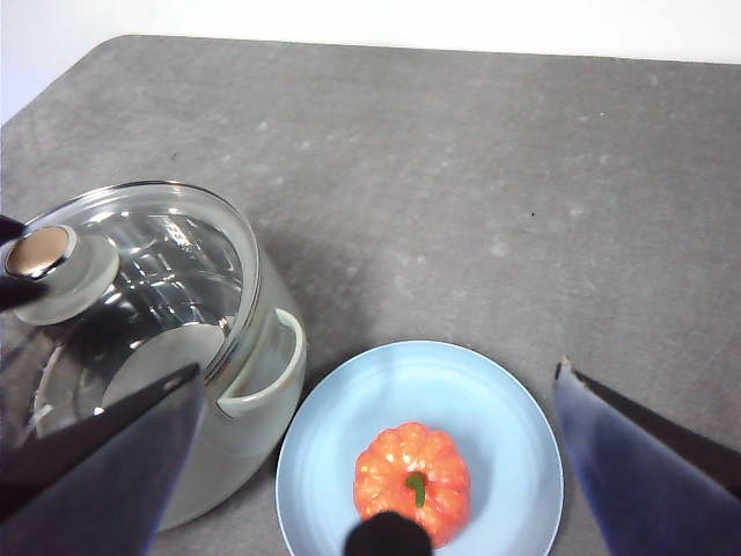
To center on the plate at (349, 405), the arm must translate left.
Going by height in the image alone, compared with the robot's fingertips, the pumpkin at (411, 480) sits lower.
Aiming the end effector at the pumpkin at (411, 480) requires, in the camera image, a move down.
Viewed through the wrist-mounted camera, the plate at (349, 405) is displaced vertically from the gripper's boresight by 7.0in down.
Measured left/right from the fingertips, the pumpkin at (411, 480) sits 0.8in to the right.
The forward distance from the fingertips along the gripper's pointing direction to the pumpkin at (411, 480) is 5.6in.
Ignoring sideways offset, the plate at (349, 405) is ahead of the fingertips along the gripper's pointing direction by 9.4in.
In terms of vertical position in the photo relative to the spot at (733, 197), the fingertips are further down.
